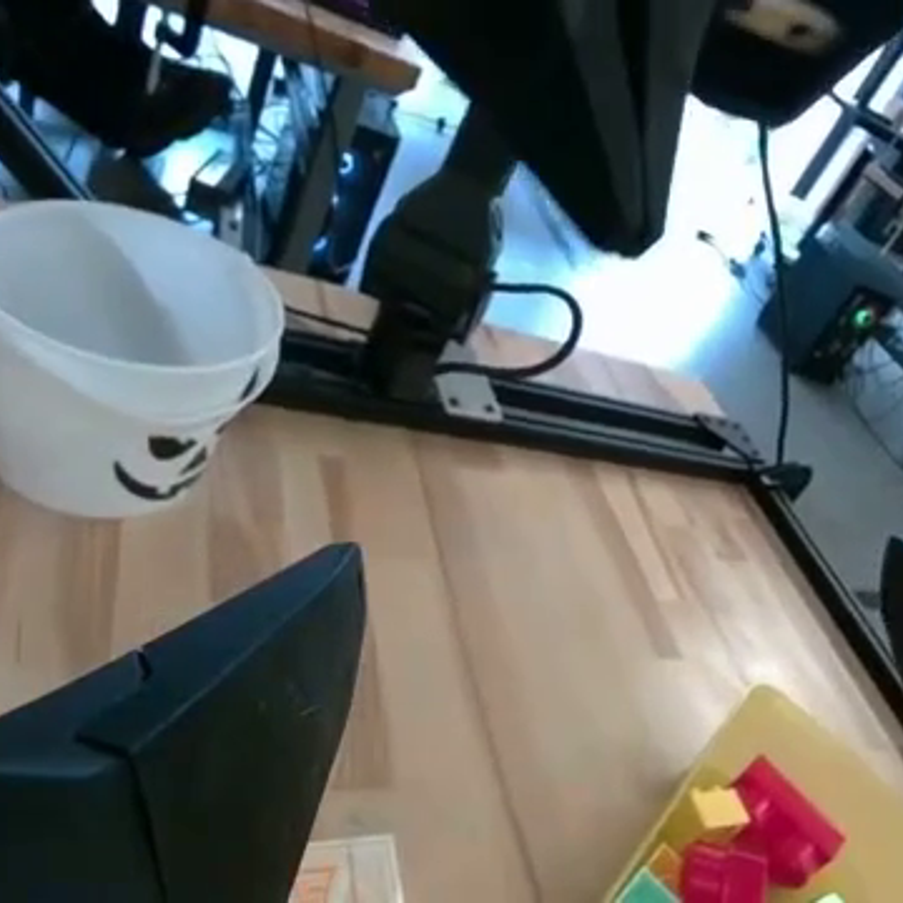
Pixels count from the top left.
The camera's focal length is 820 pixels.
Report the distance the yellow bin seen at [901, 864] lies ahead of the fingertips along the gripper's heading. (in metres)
Around 0.251 m forward.

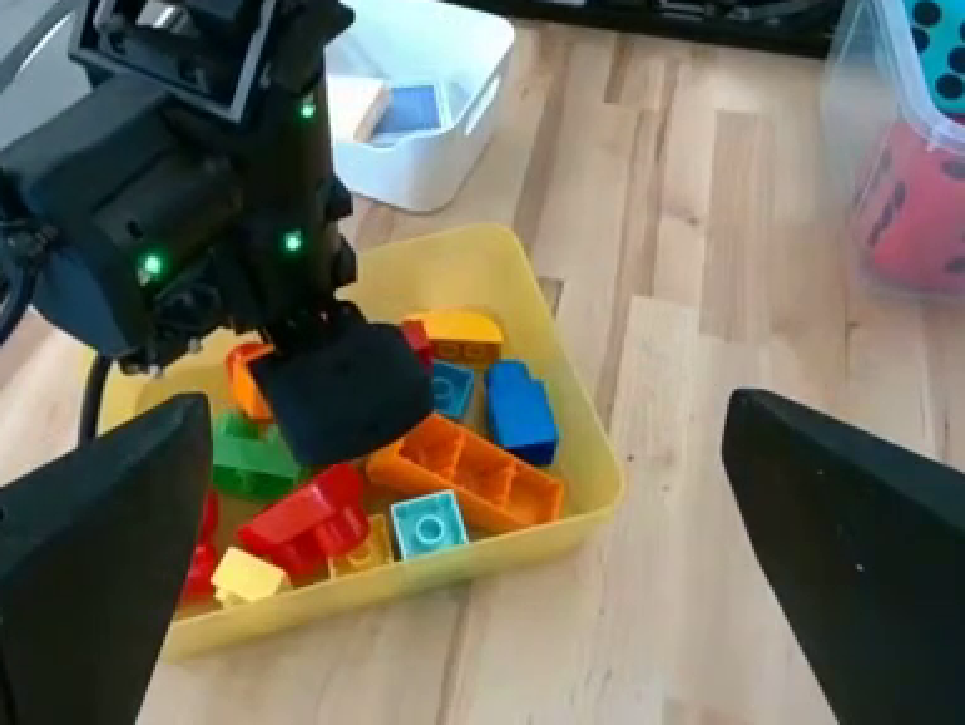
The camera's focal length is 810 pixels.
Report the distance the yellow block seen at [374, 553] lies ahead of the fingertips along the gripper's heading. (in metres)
Around 0.238 m forward.

